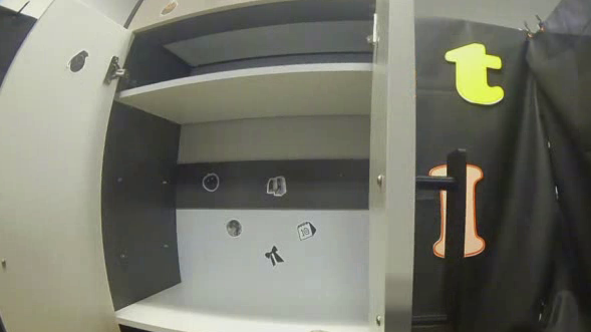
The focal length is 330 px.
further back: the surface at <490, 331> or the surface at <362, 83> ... surface at <490, 331>
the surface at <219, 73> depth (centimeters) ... 44
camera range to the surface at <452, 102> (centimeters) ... 96
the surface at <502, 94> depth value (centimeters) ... 93
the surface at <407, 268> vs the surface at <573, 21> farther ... surface at <573, 21>
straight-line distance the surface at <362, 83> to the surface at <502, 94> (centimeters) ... 79
